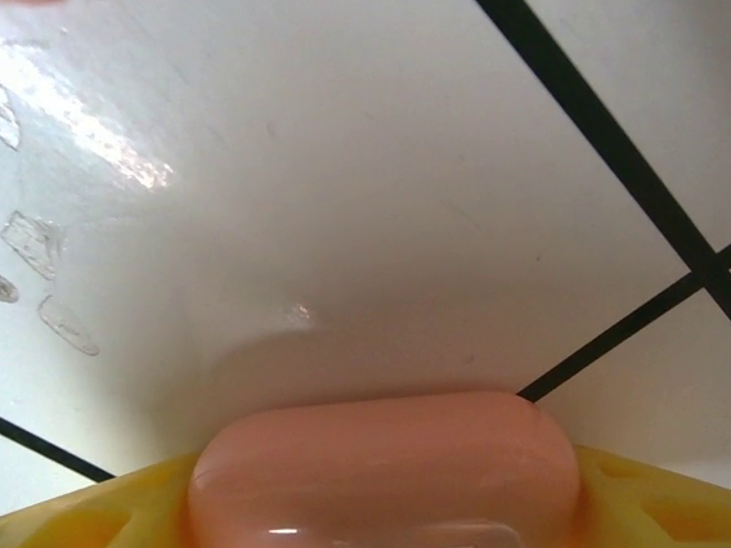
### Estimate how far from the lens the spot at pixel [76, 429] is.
I'd say 87 mm.

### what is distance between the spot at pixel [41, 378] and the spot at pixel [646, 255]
approx 95 mm

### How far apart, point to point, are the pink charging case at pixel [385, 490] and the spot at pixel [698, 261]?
Somewhere around 56 mm.

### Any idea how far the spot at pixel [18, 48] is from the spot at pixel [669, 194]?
Estimated: 82 mm.

